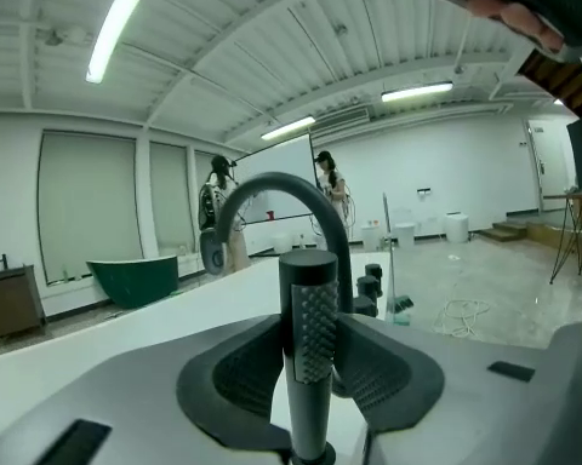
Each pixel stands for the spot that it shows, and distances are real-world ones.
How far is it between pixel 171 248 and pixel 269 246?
106.95 inches

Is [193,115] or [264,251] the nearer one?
[193,115]

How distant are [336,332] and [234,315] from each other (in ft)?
1.834

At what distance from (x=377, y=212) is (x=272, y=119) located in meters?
3.731

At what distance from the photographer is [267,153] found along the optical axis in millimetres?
2800

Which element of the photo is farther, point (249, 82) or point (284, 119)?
point (284, 119)

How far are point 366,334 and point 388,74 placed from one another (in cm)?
440.5

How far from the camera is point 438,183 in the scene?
3974 millimetres

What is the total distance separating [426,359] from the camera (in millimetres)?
54

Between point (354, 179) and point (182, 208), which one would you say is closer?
point (182, 208)

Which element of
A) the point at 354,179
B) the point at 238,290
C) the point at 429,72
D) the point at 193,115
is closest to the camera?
the point at 238,290

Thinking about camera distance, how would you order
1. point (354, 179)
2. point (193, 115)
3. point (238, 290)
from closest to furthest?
point (238, 290), point (193, 115), point (354, 179)

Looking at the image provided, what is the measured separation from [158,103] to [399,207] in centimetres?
609.6

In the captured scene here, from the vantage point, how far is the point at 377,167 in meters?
4.617

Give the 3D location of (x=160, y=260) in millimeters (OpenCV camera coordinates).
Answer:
(-1989, 445, 2515)

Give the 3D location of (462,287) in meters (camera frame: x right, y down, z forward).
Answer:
(2.489, 0.851, 1.995)

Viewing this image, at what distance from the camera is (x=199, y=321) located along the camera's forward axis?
0.537 metres

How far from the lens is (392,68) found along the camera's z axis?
249.9 centimetres

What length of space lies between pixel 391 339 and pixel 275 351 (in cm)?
6.4

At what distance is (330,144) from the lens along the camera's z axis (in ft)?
16.676

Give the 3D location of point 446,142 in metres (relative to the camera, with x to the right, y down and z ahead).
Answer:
(4.199, -2.452, 3.646)

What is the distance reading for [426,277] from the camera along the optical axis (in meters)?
2.598

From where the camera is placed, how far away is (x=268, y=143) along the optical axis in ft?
16.977
